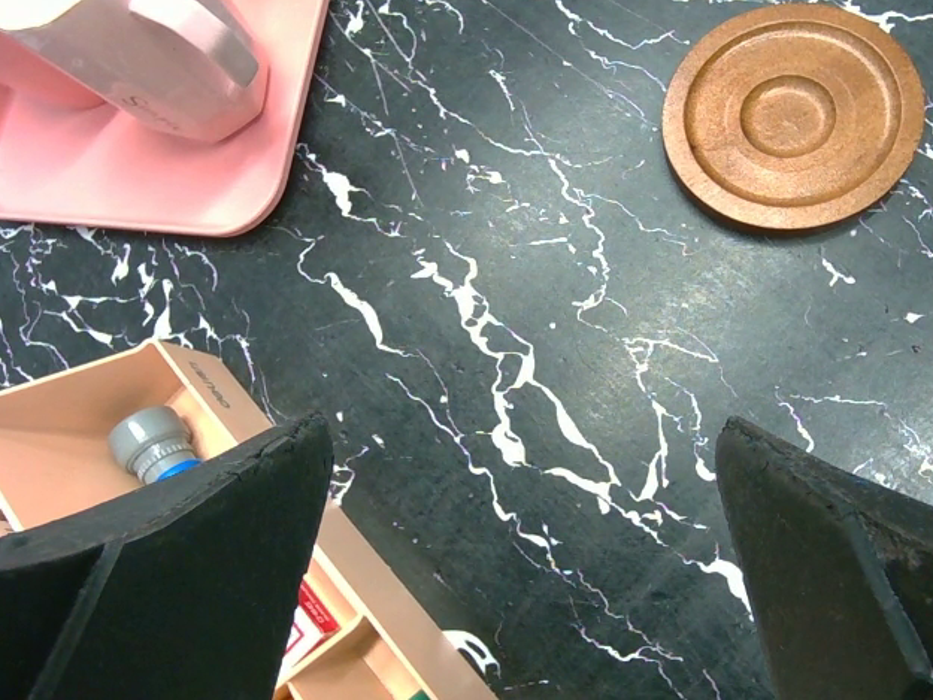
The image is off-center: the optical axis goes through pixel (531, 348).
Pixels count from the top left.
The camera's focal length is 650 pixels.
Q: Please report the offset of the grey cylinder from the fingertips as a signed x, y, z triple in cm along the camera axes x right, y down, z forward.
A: (-17.6, 2.5, 14.9)
